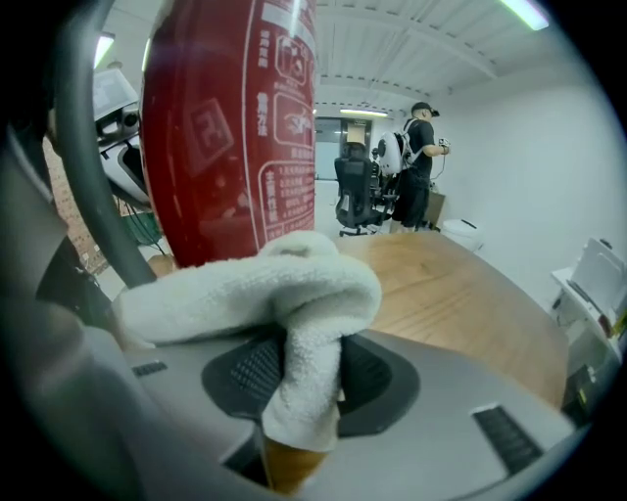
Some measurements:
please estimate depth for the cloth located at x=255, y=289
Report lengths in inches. That's 3 inches.
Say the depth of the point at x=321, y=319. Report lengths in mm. About 79 millimeters from the camera.
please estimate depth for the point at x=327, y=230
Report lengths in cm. It's 240 centimeters away.
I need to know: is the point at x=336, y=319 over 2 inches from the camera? Yes.
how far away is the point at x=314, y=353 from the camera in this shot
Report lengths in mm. About 75 millimeters.
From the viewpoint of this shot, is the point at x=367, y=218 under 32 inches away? No.
